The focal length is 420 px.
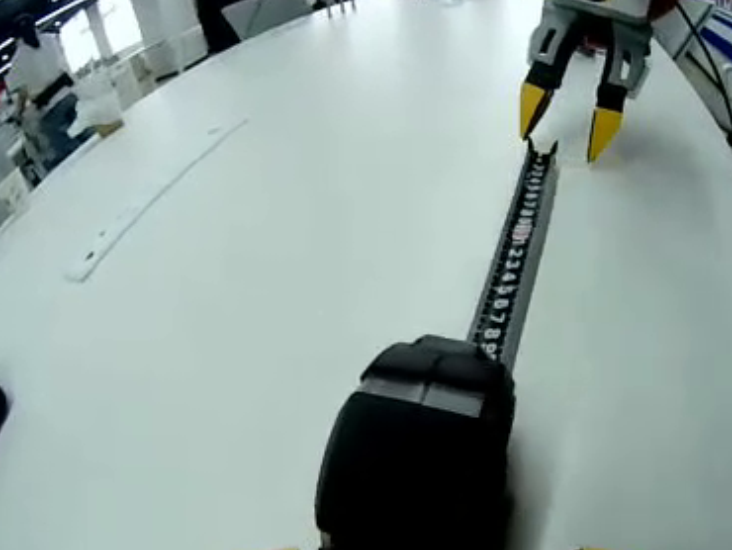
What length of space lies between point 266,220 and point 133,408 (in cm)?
17.1

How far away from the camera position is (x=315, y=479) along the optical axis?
0.566 feet

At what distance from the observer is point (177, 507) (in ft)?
0.572

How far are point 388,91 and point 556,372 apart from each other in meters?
0.426

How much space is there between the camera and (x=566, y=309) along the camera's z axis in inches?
8.27

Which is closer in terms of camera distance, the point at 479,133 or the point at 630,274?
the point at 630,274

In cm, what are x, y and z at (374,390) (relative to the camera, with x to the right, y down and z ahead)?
(0.2, 2.8, 10.1)

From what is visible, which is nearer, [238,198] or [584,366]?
[584,366]

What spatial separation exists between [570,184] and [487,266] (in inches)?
4.68

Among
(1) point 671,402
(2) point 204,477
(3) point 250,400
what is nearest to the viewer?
(1) point 671,402

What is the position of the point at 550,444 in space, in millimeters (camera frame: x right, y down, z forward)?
(80, 73, 159)

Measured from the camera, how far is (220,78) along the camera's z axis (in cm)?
80.9

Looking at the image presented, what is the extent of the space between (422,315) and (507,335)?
0.049 metres

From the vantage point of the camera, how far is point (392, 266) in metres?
0.259

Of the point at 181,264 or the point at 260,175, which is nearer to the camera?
the point at 181,264

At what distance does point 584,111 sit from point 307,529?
46.4 centimetres

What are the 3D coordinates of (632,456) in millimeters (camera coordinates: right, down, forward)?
(117, 77, 145)

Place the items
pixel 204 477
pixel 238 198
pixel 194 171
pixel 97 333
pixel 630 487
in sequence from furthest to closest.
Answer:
1. pixel 194 171
2. pixel 238 198
3. pixel 97 333
4. pixel 204 477
5. pixel 630 487

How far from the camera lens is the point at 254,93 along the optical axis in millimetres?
622

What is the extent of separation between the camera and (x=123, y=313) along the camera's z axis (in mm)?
293

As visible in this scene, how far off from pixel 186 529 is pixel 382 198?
254mm

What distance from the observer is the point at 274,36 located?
3.634ft

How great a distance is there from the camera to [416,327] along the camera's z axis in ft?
0.726
